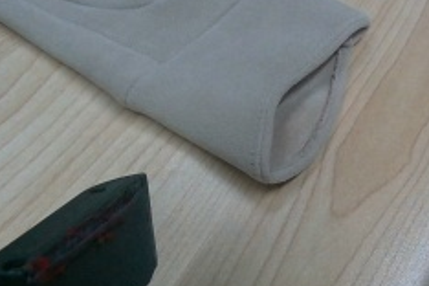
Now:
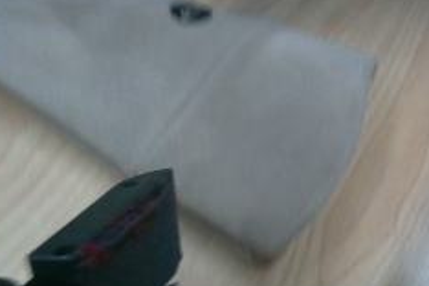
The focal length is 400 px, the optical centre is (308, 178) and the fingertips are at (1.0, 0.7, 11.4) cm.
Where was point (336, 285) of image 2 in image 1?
[349, 213]
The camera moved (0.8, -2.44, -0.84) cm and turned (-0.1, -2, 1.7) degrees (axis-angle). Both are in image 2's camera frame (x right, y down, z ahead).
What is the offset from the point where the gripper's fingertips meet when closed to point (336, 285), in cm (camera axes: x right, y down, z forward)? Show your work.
In image 1: (349, 213)
Lens distortion: small
With the camera's turn undone = (349, 213) rotated by (0.1, 2, -1.7) degrees = (364, 211)
Disparity in y = 211 - 285 = -74 px
Pixels from centre = 211 - 178 = 33 px
Depth = (focal length * move down - pixels from centre * move ahead) / disparity = (400 * (-2.44) - 33 * (-0.84)) / (-74) = (-976 - (-27.72)) / (-74) = -948.28 / (-74) = 12.8 cm
Right of the camera = (x - centre x) * depth / focal length = (336 - 308) * 12.8 / 400 = 0.9 cm
Down from the camera = (y - centre y) * depth / focal length = (285 - 178) * 12.8 / 400 = 3.4 cm
Offset = (right, down, depth) - fingertips = (0.9, 3.4, 12.8) - (1.0, 0.7, 11.4) = (-0.1, 2.7, 1.4) cm
Is that point where the fingertips would close? no
